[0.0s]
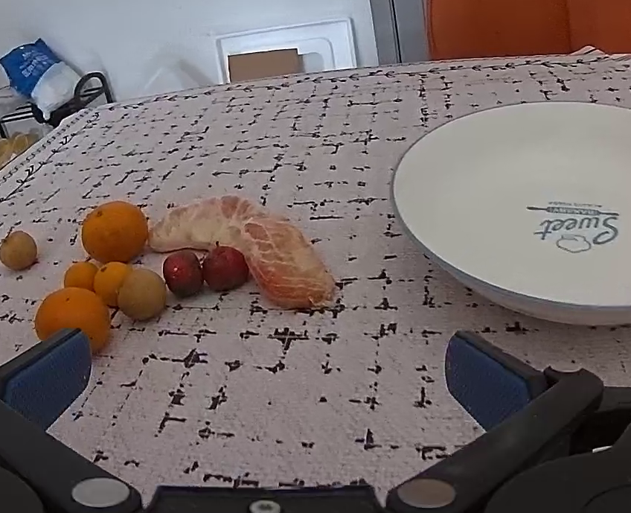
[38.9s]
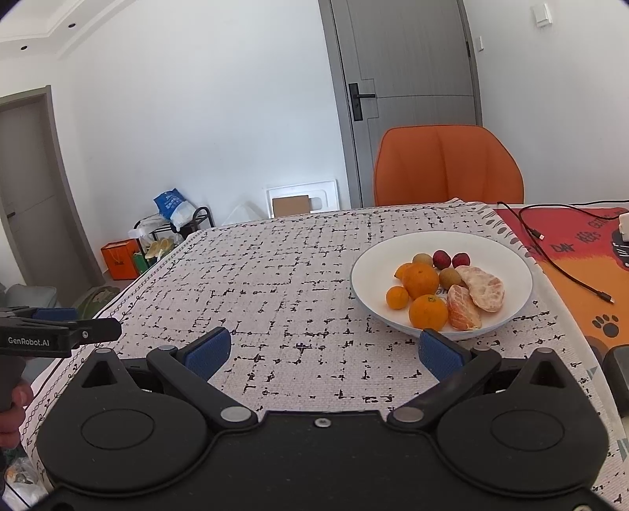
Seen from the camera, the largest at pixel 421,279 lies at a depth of 11.7 inches.
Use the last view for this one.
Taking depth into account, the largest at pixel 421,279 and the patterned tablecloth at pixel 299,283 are 6.6 inches apart.
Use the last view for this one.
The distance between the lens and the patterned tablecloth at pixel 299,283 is 15.6 inches.
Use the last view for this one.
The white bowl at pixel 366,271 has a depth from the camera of 13.4 inches.
